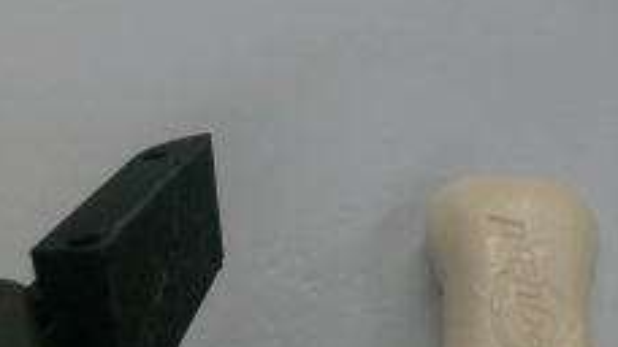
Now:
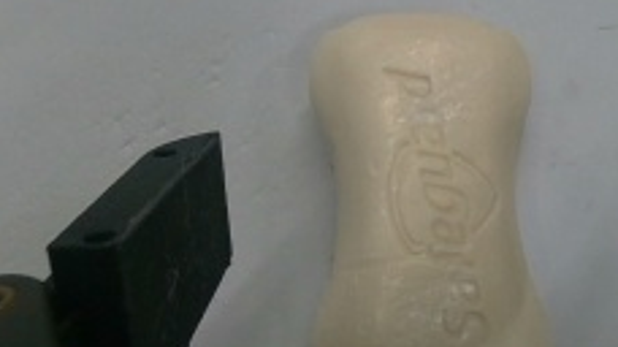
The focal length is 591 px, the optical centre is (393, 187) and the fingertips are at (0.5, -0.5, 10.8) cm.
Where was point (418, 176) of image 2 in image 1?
[515, 297]
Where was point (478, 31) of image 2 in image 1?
[558, 190]
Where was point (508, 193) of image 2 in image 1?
[585, 319]
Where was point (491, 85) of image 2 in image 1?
[571, 232]
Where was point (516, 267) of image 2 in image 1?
out of view
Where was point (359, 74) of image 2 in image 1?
[468, 218]
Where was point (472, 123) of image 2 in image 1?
[557, 260]
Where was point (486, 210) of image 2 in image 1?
[569, 329]
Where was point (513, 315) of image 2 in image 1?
out of view
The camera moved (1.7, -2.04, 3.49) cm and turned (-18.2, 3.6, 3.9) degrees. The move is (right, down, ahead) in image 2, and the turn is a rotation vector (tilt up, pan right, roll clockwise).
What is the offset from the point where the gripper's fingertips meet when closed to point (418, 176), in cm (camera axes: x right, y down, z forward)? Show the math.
In image 1: (515, 297)
Lens distortion: small
With the camera's turn undone = (515, 297) rotated by (18.2, -3.6, -3.9) degrees = (477, 100)
Disparity in y = 100 - 176 = -76 px
Pixels from centre = 100 - 187 = -87 px
Depth = (focal length · move down - pixels from centre · move ahead) / disparity = (591 · (-2.04) - (-87) · 3.49) / (-76) = (-1205.64 - (-303.63)) / (-76) = -902.01 / (-76) = 11.9 cm
Right of the camera = (x - centre x) · depth / focal length = (418 - 393) · 11.9 / 591 = 0.5 cm
Down from the camera = (y - centre y) · depth / focal length = (176 - 187) · 11.9 / 591 = -0.2 cm
Offset = (right, down, depth) - fingertips = (0.5, -0.2, 11.9) - (0.5, -0.5, 10.8) = (0.0, 0.3, 1.1) cm
Would closing now pinch that exact spot? maybe
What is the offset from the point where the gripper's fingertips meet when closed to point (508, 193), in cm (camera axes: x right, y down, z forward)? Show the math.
In image 1: (585, 319)
Lens distortion: small
With the camera's turn undone = (585, 319) rotated by (18.2, -3.6, -3.9) degrees = (544, 117)
Disparity in y = 117 - 193 = -76 px
Pixels from centre = 117 - 187 = -70 px
Depth = (focal length · move down - pixels from centre · move ahead) / disparity = (591 · (-2.04) - (-70) · 3.49) / (-76) = (-1205.64 - (-244.3)) / (-76) = -961.34 / (-76) = 12.6 cm
Right of the camera = (x - centre x) · depth / focal length = (508 - 393) · 12.6 / 591 = 2.5 cm
Down from the camera = (y - centre y) · depth / focal length = (193 - 187) · 12.6 / 591 = 0.1 cm
Offset = (right, down, depth) - fingertips = (2.5, 0.1, 12.6) - (0.5, -0.5, 10.8) = (2.0, 0.6, 1.8) cm
Would closing now pinch that exact spot? no
